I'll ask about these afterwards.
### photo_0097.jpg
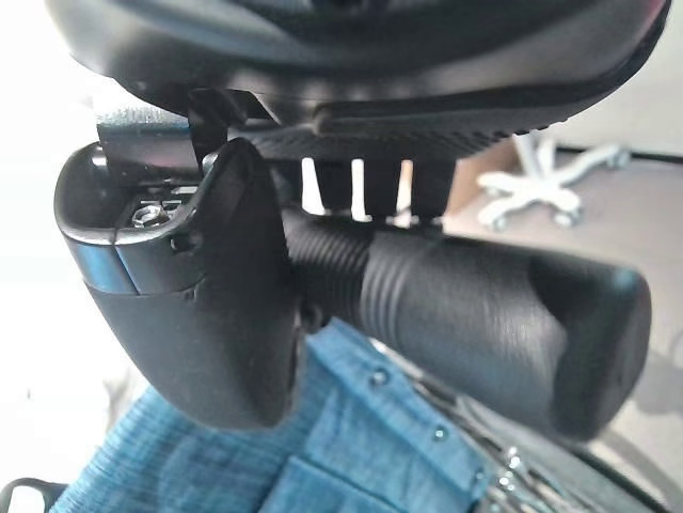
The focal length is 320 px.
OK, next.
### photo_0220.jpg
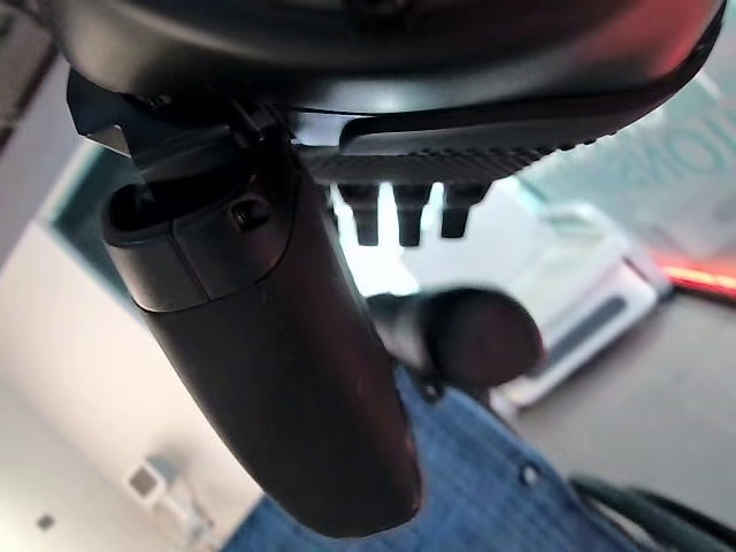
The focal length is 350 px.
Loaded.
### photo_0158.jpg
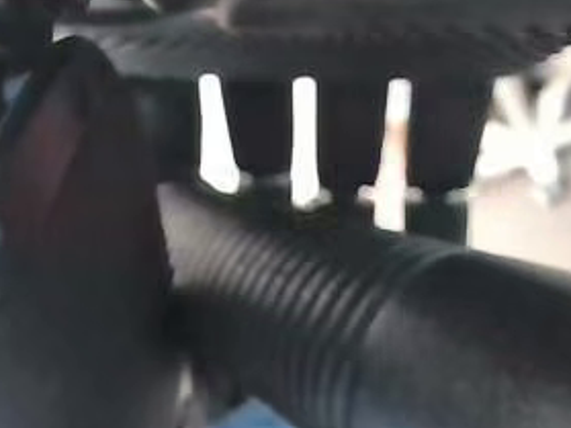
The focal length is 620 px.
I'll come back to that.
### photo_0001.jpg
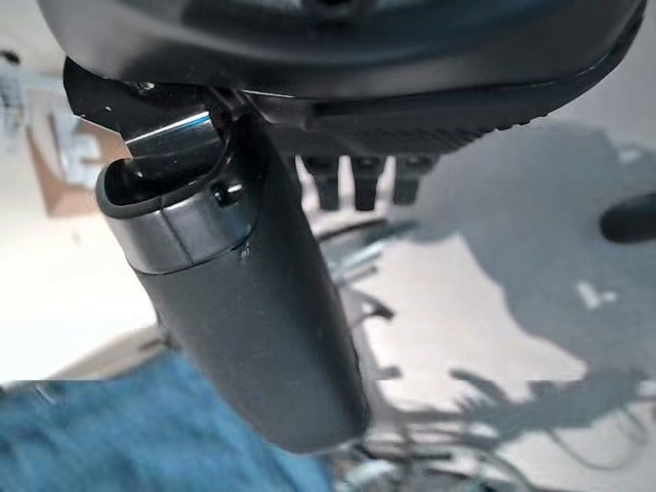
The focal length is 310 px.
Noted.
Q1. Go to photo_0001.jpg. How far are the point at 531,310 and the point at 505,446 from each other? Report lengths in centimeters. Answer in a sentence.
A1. The straight-line distance between the point at 531,310 and the point at 505,446 is 29 centimetres.

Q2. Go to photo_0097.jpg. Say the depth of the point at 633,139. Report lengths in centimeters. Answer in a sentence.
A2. The camera is separated from the point at 633,139 by 92 centimetres.

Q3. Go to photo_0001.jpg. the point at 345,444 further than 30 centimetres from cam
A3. nope

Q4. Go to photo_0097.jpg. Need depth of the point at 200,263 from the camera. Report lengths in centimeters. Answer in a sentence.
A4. The distance from the camera to the point at 200,263 is 6 centimetres.

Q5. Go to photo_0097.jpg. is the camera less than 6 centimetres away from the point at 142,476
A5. nope

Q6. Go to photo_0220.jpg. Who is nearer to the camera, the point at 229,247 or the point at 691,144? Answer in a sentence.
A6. When the point at 229,247 and the point at 691,144 are compared by distance to the camera, the closer is the point at 229,247.

